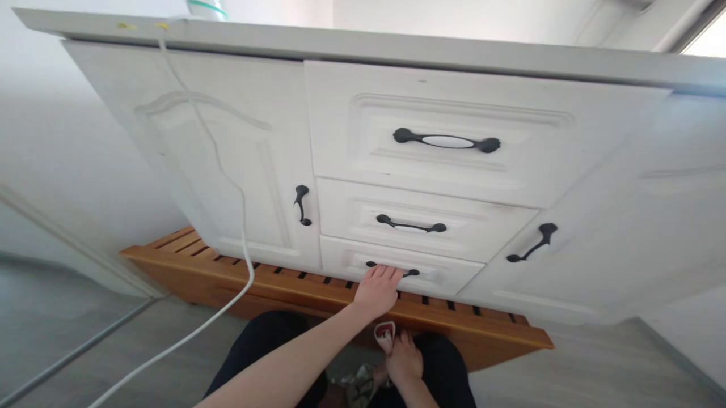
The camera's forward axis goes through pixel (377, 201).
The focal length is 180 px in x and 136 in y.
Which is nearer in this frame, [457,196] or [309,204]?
[457,196]

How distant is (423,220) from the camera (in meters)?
0.345

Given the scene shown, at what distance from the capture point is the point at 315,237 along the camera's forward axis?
1.479ft

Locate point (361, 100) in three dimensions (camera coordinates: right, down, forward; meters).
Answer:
(-0.020, -0.170, 0.223)

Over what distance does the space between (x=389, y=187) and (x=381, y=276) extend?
28.8 centimetres

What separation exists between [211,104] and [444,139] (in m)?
0.357

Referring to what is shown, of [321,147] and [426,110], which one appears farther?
[321,147]

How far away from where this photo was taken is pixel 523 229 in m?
0.328

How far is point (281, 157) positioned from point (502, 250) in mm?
503

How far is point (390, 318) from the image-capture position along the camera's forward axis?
1.749 ft

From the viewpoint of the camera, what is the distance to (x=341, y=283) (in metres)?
0.585

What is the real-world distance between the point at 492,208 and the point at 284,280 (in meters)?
0.658

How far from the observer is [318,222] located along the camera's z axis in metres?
0.413

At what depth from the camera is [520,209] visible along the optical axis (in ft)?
0.974

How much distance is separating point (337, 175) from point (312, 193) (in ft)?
0.282

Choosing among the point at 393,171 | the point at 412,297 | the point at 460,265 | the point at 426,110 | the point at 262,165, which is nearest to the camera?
the point at 426,110

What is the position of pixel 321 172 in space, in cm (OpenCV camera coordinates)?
(-10.1, -6.8, 31.7)

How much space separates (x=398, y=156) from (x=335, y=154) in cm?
10.3

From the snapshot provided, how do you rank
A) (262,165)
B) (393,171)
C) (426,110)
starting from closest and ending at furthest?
(426,110), (393,171), (262,165)

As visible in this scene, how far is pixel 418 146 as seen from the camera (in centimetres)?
24.1

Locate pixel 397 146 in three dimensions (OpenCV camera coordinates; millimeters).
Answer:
(27, -103, 247)

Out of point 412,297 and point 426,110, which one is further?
point 412,297

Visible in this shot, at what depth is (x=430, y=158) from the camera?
25.0cm
